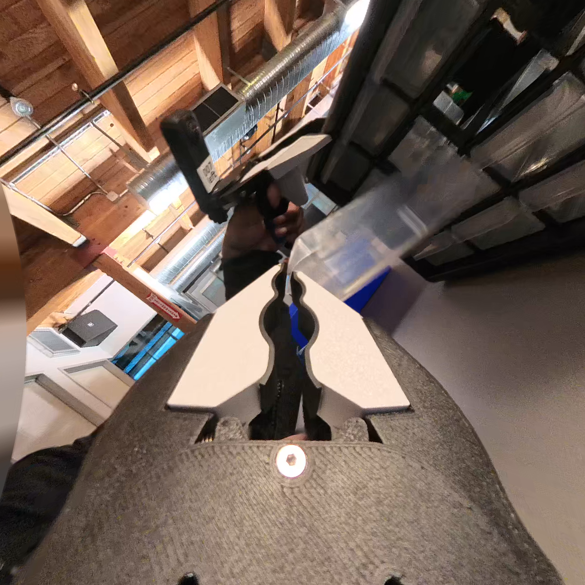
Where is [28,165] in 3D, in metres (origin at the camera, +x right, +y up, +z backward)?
(-2.283, 1.100, -2.122)

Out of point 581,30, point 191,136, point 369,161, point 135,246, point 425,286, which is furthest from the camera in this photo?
point 135,246

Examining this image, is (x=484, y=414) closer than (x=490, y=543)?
No

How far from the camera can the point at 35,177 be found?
230.3cm

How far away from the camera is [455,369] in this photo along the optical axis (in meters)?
0.199

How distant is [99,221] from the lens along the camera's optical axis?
286.4 cm

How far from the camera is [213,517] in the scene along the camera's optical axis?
4.3 centimetres

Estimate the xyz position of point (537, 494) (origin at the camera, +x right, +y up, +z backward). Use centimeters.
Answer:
(11.2, -9.2, -11.2)

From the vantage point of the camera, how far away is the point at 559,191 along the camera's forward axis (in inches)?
6.14

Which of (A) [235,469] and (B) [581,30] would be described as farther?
(B) [581,30]

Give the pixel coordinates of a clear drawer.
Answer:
[380, 228]

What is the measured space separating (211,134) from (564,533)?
3.139 m

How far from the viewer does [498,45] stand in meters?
0.208

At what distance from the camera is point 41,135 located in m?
1.619

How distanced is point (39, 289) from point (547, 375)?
3872mm

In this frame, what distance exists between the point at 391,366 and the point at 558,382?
0.431ft

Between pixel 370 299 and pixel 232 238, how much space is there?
0.296m

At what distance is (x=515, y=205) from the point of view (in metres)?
0.182
